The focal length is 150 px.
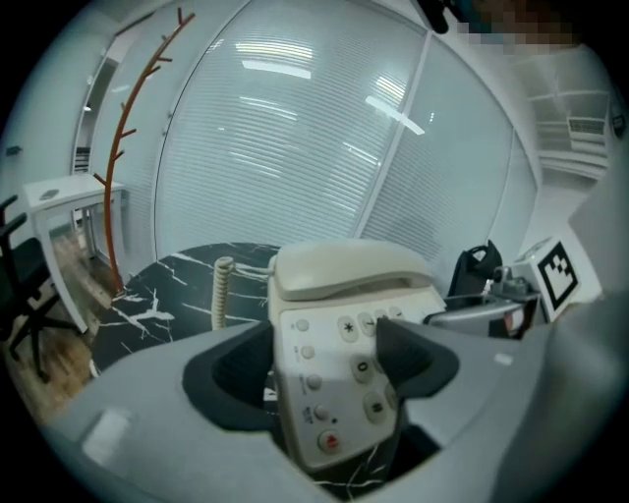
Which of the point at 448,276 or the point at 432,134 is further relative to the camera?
the point at 448,276

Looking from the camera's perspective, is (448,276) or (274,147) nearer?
(274,147)

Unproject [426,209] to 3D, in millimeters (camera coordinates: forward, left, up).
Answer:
(744, -634, 236)

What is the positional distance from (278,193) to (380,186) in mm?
494

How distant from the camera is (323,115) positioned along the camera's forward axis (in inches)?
20.99

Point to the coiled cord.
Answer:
(221, 290)

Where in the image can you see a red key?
[329, 443]

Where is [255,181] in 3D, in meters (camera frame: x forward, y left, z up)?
(0.613, 0.287, 0.314)

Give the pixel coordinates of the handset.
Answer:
(349, 270)

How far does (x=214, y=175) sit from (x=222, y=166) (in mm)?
58

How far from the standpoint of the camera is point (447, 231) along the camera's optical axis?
81.3 centimetres

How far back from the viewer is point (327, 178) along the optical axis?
0.64m

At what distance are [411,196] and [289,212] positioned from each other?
2.151 feet

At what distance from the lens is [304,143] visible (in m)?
0.58

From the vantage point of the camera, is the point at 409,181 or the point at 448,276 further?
the point at 448,276

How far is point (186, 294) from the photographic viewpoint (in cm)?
27.0

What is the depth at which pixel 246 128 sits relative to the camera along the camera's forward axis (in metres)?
0.52

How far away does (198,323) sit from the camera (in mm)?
228

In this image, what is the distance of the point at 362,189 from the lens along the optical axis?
26.60 inches

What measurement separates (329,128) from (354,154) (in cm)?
16.7
